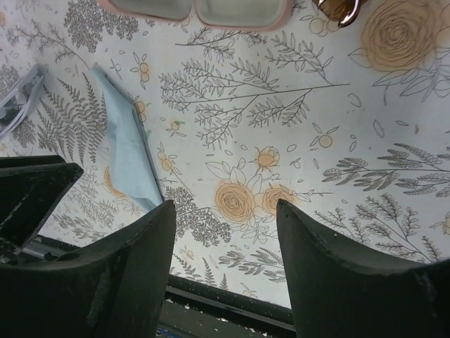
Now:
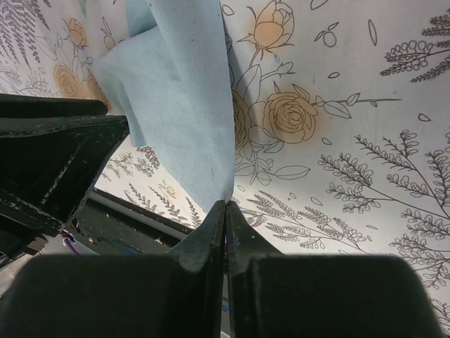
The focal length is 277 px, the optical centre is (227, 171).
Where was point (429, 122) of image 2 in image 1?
[347, 203]
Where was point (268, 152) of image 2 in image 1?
[266, 222]
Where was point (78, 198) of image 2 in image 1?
moved
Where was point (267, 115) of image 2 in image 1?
[265, 200]
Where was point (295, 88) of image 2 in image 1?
[281, 186]
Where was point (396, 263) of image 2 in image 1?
on the gripper
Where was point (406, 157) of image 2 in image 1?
[340, 221]
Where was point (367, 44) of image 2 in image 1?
[314, 168]
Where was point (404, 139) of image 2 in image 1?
[338, 211]
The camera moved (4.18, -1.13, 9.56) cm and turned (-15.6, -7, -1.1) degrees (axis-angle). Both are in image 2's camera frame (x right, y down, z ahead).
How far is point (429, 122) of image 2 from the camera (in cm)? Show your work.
In image 1: (347, 203)
Lens distortion: small
With the camera's turn undone = (347, 203) rotated by (15.6, 7, 1.1) degrees = (391, 129)
Shift in x = 391 - 429 = -38 px
Pixels from centre = 391 - 227 = 164 px
Depth = (focal length × move right - pixels from centre × move ahead) / shift = (277 × 4.18 - 164 × 9.56) / (-38) = (1157.86 - 1567.84) / (-38) = -409.98 / (-38) = 10.8 cm
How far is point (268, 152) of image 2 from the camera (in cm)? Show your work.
In image 1: (266, 222)
Lens distortion: small
With the camera's turn undone = (266, 222) rotated by (15.6, 7, 1.1) degrees = (300, 147)
Shift in x = 300 - 268 = 32 px
Pixels from centre = 300 - 227 = 73 px
Depth = (focal length × move right - pixels from centre × move ahead) / shift = (277 × 4.18 - 73 × 9.56) / 32 = (1157.86 - 697.88) / 32 = 459.98 / 32 = 14.4 cm
